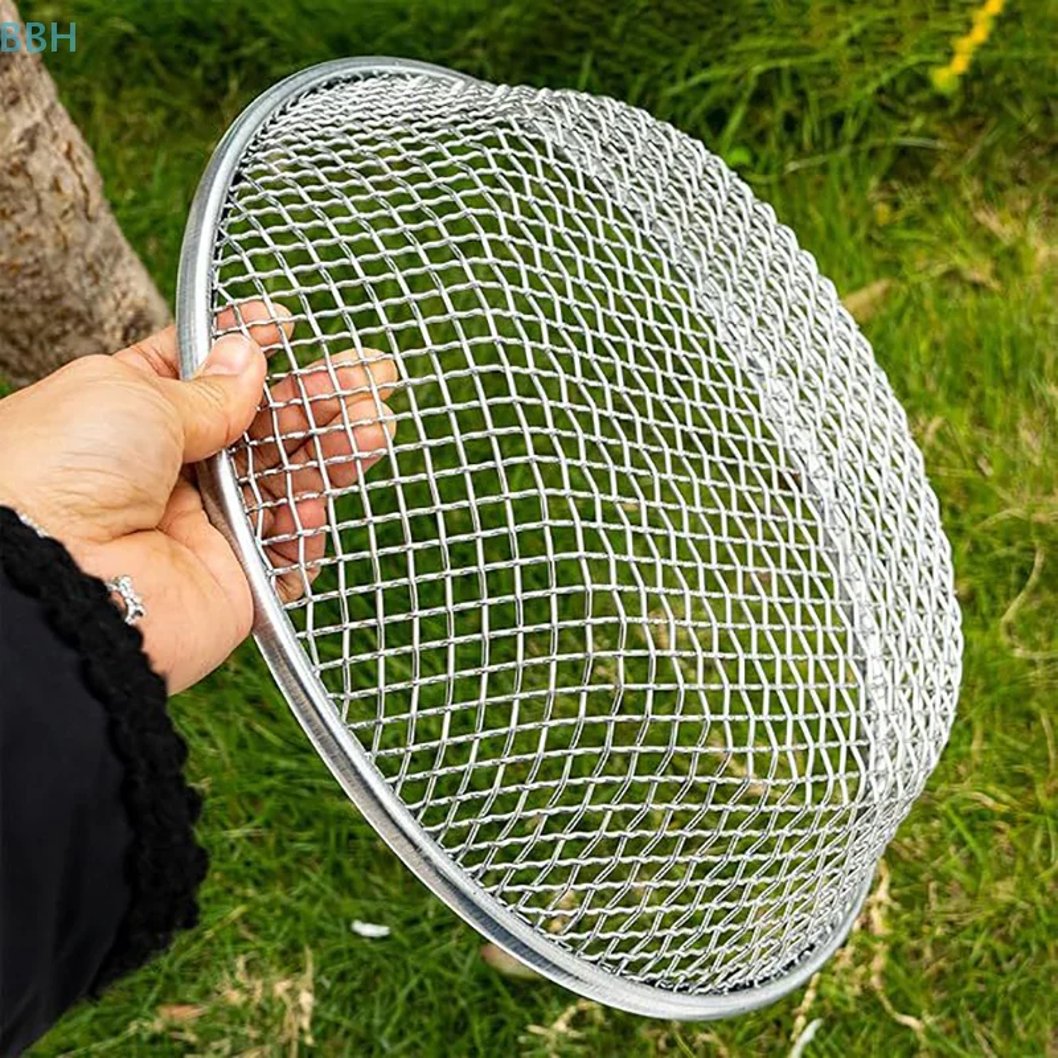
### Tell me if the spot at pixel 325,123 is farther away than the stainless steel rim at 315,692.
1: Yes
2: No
1

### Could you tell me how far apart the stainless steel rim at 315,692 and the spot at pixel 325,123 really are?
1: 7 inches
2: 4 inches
1

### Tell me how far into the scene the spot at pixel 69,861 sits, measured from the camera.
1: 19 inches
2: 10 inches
1

